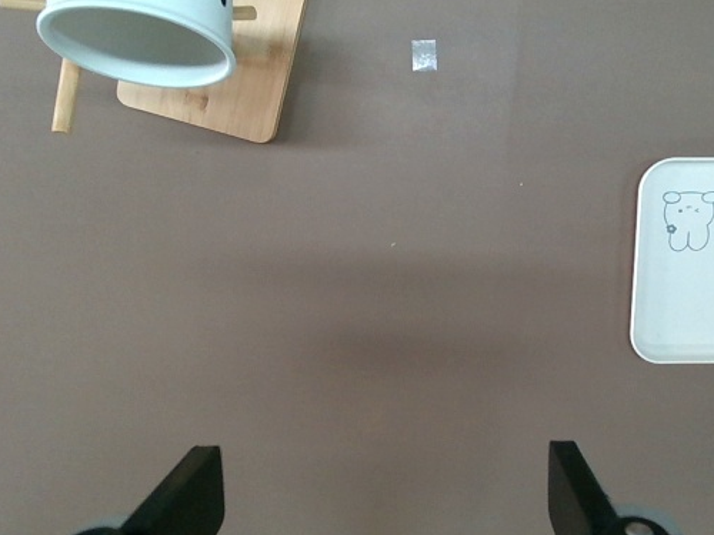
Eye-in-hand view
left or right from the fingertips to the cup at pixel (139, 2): left
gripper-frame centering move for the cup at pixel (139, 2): left by 5 inches; up by 7 inches
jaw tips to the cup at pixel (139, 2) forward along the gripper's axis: 4 inches
